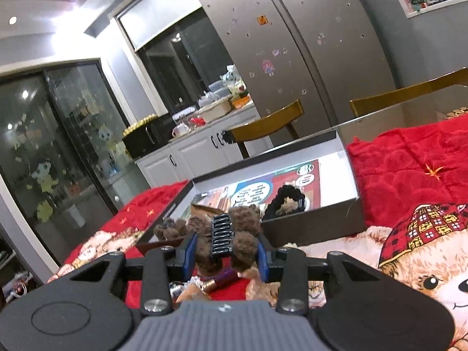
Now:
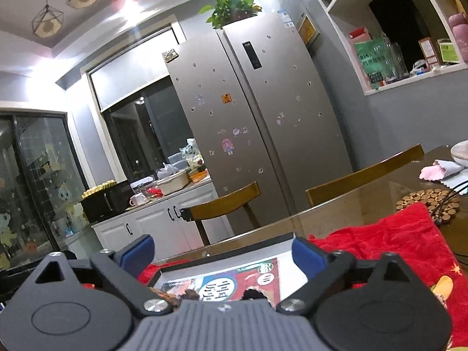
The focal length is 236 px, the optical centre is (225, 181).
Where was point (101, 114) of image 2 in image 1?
[136, 53]
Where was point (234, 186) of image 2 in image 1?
[276, 107]
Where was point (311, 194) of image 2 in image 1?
[355, 105]
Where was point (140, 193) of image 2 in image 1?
[182, 124]
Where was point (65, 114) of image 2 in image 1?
[98, 59]
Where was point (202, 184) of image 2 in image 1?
[244, 109]
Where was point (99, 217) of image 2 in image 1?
[142, 152]
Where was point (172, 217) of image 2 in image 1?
[216, 145]
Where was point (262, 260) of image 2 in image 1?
[302, 162]
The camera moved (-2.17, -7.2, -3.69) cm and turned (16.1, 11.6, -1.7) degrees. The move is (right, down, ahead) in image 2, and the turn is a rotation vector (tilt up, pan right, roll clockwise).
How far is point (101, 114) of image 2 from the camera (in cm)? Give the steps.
Same point in image 1: (136, 53)
Lens distortion: too large to triangulate
Estimated depth ≈ 228.5 cm
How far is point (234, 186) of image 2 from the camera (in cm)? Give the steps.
Same point in image 1: (276, 107)
Lens distortion: small
Corrected for the turn = (276, 107) rotated by (-16.1, -11.6, 1.7) degrees = (227, 177)
Shift in y = 177 - 186 = -9 px, too small to triangulate
Estimated depth ≈ 150.4 cm
